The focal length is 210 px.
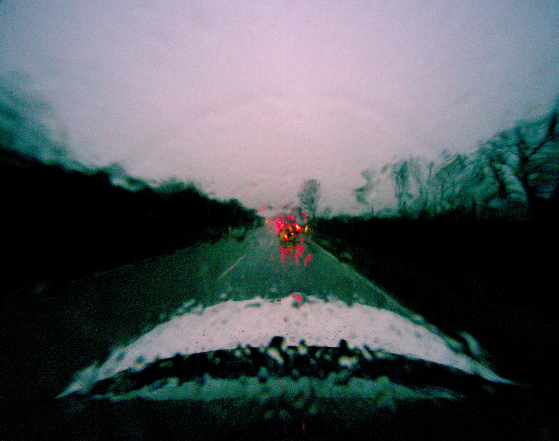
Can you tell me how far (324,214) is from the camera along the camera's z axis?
1340 inches

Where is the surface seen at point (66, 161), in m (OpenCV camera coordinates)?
(-11.49, -3.03, 11.09)

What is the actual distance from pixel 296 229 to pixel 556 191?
1600 inches

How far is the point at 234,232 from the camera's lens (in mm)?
25360

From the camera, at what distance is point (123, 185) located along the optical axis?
15704 millimetres

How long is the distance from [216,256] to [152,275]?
318 centimetres

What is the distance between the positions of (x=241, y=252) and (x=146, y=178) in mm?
14098

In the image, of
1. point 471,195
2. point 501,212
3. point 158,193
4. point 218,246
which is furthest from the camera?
point 471,195

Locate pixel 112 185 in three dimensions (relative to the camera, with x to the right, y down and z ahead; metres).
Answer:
(-12.37, -2.44, 15.14)

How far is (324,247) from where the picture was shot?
11884 millimetres

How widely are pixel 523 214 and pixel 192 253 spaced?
167 feet

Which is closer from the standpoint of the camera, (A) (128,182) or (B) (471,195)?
(A) (128,182)

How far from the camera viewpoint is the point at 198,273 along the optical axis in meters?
6.09

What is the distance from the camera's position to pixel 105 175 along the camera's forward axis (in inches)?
590

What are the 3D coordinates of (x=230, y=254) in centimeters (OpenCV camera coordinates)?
(-247, 161, 972)

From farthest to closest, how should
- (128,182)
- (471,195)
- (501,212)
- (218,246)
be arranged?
1. (471,195)
2. (501,212)
3. (128,182)
4. (218,246)

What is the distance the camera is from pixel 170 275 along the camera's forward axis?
6071 millimetres

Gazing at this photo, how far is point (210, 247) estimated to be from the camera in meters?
12.6

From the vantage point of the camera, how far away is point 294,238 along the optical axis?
16222 mm

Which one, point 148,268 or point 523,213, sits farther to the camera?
point 523,213

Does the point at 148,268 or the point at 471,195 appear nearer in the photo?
the point at 148,268

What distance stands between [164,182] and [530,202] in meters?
51.9

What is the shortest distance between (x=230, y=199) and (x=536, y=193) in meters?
57.1
